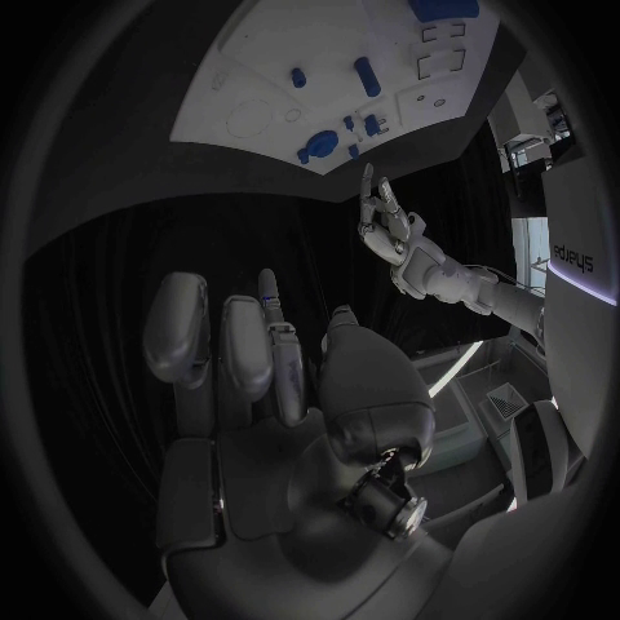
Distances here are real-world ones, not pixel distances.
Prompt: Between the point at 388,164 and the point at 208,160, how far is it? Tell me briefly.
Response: Approximately 53.8 centimeters.

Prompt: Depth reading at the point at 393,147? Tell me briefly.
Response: 35.3 centimeters.

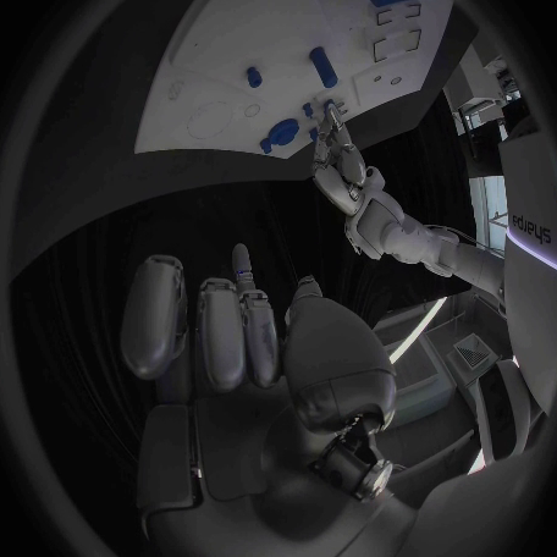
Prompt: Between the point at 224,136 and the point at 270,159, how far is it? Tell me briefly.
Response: Approximately 20.3 centimeters.

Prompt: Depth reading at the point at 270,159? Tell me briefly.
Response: 39.0 centimeters.

